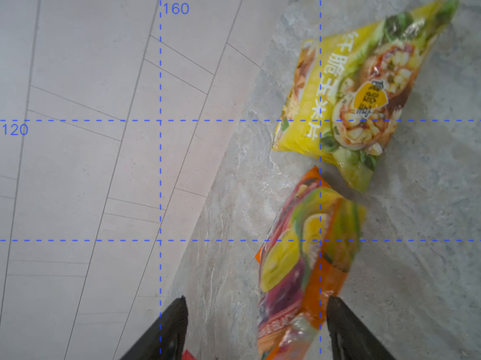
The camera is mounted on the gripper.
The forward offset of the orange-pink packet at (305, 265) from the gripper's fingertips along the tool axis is 4 cm.
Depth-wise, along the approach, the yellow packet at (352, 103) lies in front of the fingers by 12 cm.
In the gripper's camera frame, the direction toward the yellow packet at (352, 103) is up.
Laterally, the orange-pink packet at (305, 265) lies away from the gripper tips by 3 cm right.
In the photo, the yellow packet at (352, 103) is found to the right of the gripper.
